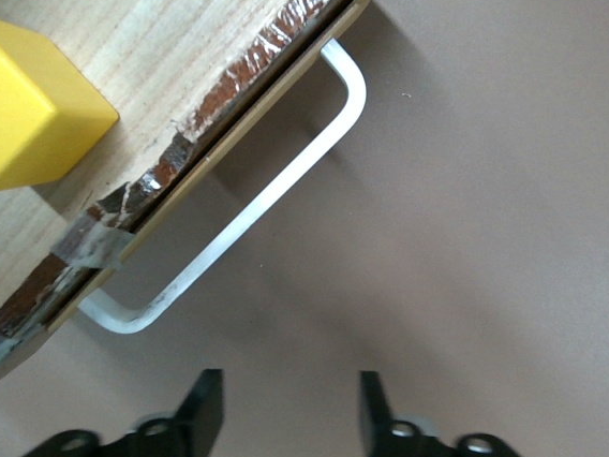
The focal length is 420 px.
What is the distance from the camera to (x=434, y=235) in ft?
1.07

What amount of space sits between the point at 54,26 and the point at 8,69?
5.7 centimetres

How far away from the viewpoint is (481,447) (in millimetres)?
100

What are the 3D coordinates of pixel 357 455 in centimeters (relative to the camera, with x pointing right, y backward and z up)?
(4.9, -37.3, -20.8)

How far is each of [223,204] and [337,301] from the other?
122 mm

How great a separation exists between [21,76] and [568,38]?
1.079 feet

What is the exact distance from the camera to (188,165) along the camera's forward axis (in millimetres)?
153

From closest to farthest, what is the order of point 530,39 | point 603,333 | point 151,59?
point 151,59
point 530,39
point 603,333

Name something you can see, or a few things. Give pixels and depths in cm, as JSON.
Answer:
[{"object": "white handle", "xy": [238, 226], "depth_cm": 18.5}]

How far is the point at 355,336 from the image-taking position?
0.35 metres

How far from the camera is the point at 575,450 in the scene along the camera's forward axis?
35.1cm

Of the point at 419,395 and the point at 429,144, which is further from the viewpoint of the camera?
the point at 419,395

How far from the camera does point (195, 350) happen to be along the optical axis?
14.42 inches

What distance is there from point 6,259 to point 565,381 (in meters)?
0.41

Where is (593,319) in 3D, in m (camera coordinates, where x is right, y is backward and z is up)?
(0.234, -0.326, -0.073)

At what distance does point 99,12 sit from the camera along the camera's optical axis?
200mm

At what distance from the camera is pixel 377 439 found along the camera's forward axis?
0.362ft

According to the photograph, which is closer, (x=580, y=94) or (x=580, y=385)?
(x=580, y=94)
